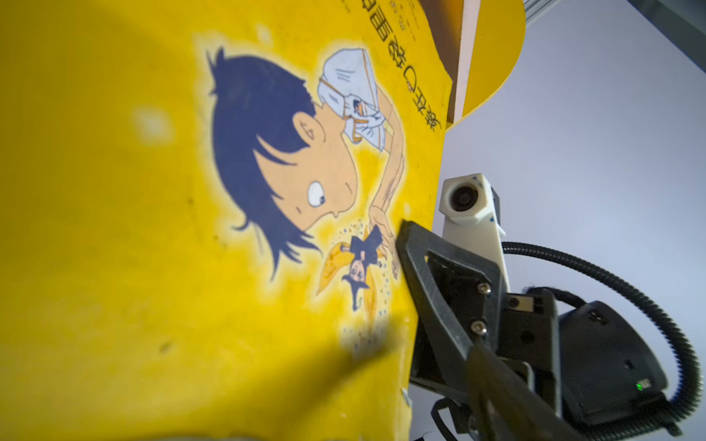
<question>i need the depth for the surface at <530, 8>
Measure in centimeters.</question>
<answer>67.1 centimeters.</answer>
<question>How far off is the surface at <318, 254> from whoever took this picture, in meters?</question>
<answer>0.077 meters.</answer>
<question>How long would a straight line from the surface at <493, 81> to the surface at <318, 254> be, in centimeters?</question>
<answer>33.9 centimeters.</answer>
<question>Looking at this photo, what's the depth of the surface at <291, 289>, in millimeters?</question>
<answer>70 millimeters.</answer>
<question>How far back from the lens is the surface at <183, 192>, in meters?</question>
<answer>0.051 meters.</answer>
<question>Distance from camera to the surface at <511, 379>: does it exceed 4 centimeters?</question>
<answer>Yes.</answer>
